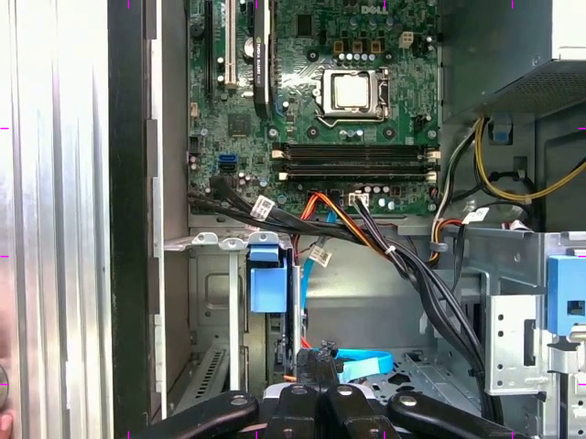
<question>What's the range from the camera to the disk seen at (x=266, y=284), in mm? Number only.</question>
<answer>214</answer>
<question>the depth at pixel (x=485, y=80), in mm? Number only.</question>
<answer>292</answer>
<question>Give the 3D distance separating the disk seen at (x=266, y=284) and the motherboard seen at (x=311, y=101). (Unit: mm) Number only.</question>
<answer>212</answer>
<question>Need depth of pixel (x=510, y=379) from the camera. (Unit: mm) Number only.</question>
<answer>217</answer>
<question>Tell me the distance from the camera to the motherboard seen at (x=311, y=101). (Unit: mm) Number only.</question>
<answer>354</answer>
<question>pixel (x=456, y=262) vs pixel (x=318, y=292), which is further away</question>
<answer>pixel (x=318, y=292)</answer>
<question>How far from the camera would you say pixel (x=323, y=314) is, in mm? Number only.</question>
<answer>375</answer>
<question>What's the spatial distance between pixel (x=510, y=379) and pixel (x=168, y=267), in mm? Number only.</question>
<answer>252</answer>
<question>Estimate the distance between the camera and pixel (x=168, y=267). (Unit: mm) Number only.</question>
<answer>295</answer>
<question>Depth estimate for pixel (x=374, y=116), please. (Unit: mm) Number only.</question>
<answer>353</answer>
